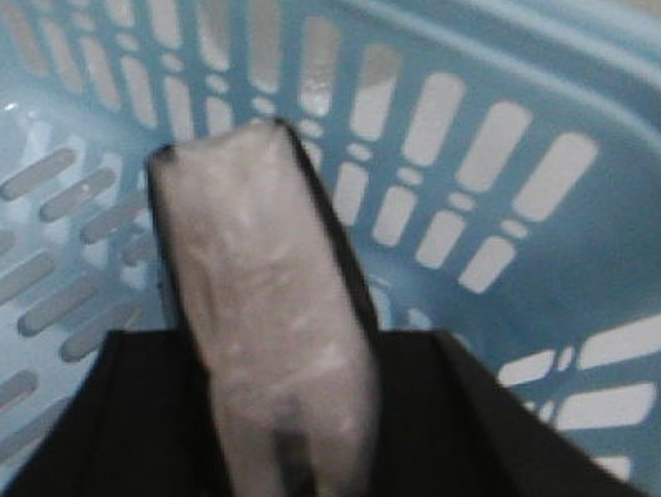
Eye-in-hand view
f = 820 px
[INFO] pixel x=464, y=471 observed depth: 9 cm.
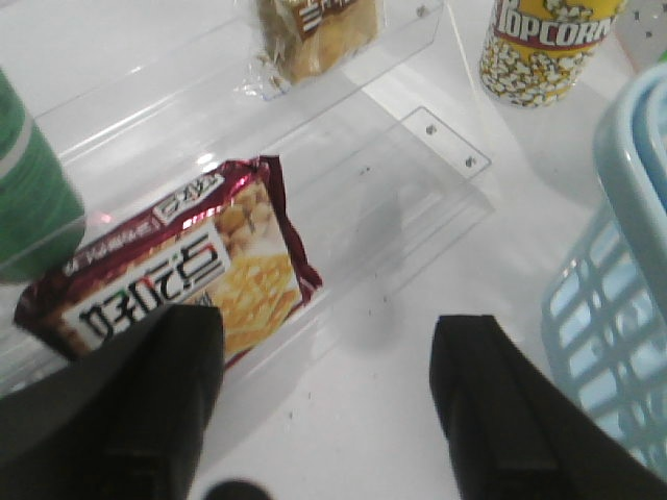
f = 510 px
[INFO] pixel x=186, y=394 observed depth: 9 cm.
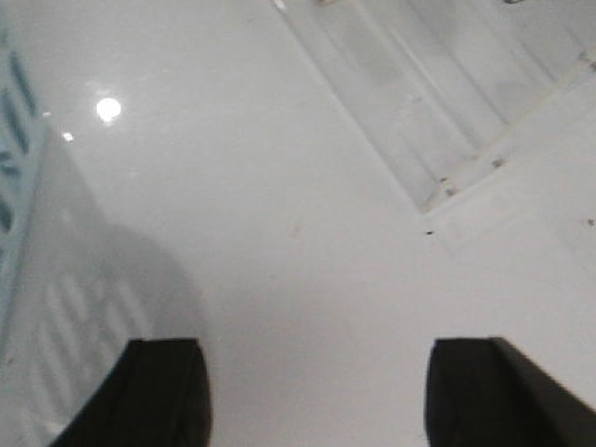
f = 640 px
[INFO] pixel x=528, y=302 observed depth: 34 cm.
